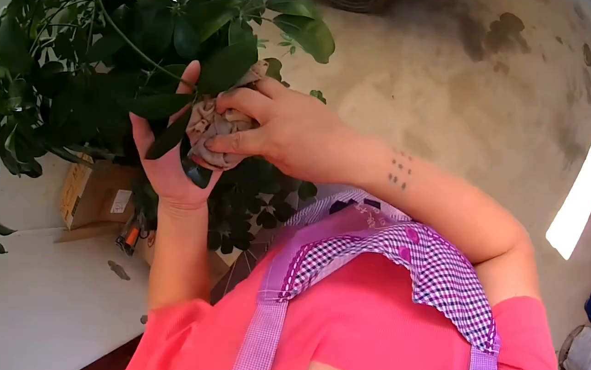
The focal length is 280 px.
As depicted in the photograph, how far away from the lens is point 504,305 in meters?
0.177

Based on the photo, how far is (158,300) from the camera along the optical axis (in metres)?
0.308

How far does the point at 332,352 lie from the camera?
0.554 ft

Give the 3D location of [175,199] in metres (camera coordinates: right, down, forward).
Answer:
(-0.131, 0.014, 0.289)

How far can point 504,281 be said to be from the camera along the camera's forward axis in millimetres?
200

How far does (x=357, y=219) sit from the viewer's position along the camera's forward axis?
0.323 metres

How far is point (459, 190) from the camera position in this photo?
0.233 metres

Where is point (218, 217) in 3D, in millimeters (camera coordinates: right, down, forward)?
(-185, 77, 658)

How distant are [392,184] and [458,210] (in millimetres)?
71

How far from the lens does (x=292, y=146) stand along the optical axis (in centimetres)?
23.8

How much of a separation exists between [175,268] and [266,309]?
0.536 ft

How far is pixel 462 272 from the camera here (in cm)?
20.9

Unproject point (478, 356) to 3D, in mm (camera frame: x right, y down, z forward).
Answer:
(136, 121, 145)

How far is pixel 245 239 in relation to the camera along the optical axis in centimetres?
75.0
